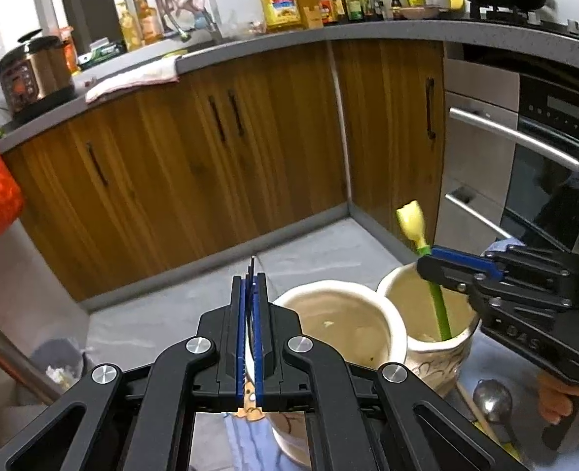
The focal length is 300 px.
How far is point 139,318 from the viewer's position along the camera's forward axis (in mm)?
1025

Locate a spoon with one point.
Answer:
(491, 401)

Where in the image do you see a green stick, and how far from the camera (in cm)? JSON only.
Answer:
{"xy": [437, 304], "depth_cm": 20.2}

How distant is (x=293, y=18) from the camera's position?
1084 millimetres

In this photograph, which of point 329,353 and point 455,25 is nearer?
point 329,353

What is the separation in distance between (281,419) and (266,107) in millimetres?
921

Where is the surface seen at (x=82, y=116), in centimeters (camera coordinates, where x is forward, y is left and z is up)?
(67.7, 59.2, 33.7)

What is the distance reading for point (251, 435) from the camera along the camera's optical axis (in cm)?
23.4

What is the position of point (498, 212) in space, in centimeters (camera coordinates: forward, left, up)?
(56.0, -47.1, 3.9)

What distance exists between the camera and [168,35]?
1.116 m

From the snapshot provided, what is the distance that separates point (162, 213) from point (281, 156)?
0.452 metres

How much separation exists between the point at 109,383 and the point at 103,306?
124.4 cm

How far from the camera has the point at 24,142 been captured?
0.620 meters

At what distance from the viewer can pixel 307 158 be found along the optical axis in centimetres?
107.2

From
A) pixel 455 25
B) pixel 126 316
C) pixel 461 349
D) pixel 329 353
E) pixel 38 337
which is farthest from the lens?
pixel 126 316

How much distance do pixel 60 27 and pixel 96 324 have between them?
1422 mm

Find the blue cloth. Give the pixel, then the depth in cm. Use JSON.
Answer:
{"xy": [265, 467], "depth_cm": 20.6}

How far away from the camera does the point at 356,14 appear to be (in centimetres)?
101.5

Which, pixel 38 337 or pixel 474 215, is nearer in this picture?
pixel 474 215

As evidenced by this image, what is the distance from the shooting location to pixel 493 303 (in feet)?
0.429
